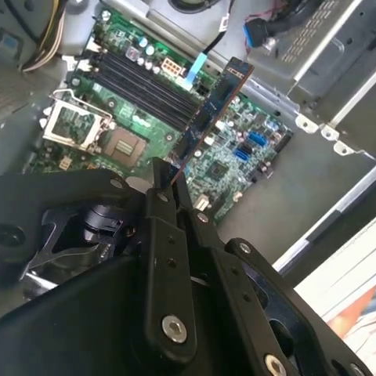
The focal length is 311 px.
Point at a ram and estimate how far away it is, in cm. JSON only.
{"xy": [211, 110], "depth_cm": 14.0}
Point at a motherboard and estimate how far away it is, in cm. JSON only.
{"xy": [229, 160], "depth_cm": 37.0}
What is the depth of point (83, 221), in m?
0.105
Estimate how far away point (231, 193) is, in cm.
39.1
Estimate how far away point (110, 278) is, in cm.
7.7
